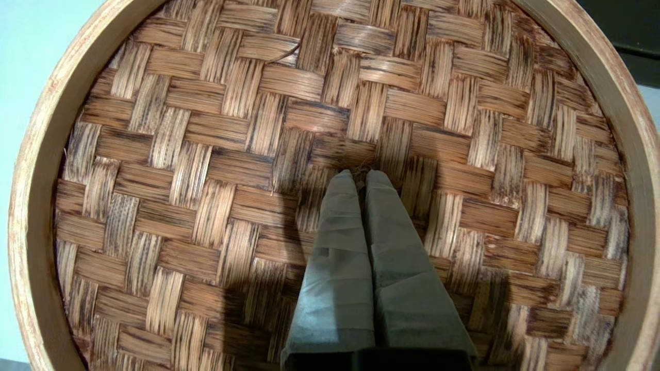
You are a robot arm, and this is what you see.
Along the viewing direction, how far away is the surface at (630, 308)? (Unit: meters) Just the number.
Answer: 0.131
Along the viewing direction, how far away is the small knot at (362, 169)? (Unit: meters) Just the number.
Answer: 0.131
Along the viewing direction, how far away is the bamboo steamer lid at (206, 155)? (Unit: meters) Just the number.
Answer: 0.132
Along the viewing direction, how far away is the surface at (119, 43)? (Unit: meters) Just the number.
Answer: 0.133
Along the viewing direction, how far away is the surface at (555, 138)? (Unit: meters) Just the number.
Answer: 0.133
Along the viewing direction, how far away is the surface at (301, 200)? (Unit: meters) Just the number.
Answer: 0.131
